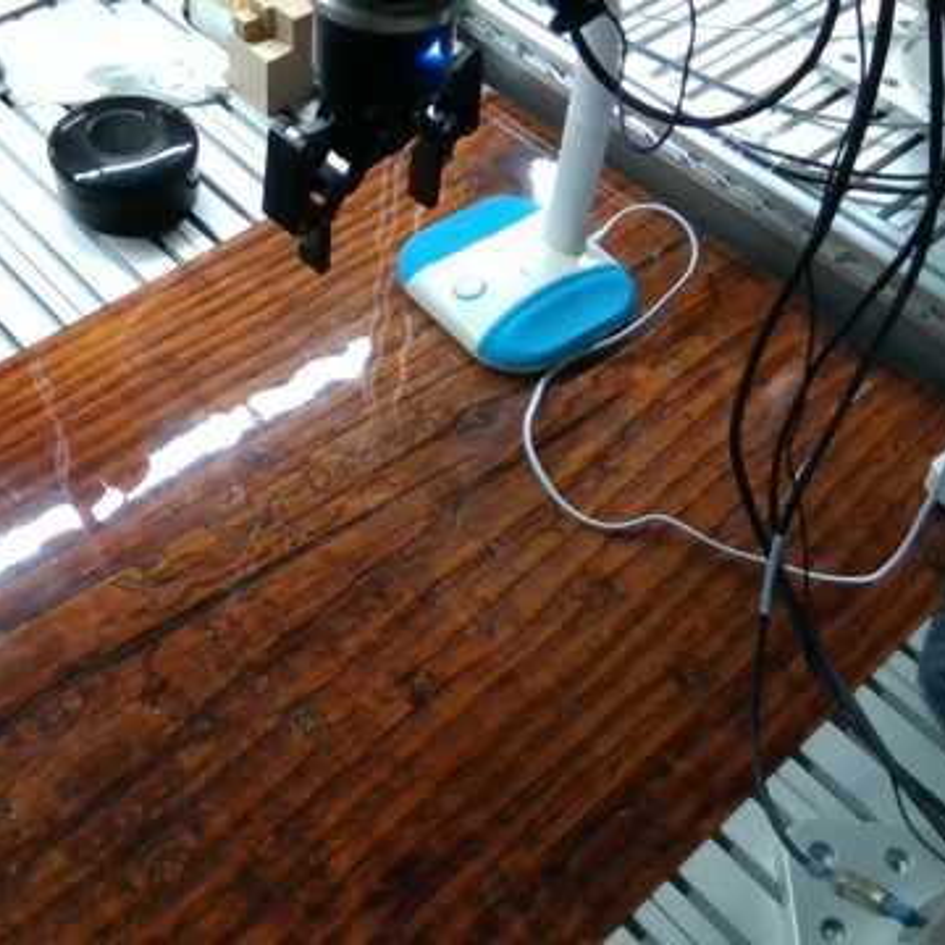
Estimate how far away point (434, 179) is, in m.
0.74
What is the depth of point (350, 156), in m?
0.67
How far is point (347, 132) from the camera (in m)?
0.65
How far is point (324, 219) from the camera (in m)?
0.68
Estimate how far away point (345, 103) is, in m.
0.64
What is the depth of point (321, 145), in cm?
68.2
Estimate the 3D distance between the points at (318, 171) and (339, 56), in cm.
7.5
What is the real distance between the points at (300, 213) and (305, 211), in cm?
0.4
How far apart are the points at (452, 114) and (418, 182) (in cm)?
4.7
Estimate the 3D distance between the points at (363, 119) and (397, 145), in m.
0.04
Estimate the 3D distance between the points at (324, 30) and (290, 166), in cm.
7.1
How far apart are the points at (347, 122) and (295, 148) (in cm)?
3.5
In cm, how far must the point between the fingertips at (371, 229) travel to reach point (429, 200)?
4.3
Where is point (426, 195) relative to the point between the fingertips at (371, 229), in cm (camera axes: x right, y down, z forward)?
3.5, -2.3, 1.1
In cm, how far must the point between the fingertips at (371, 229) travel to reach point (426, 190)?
4.4
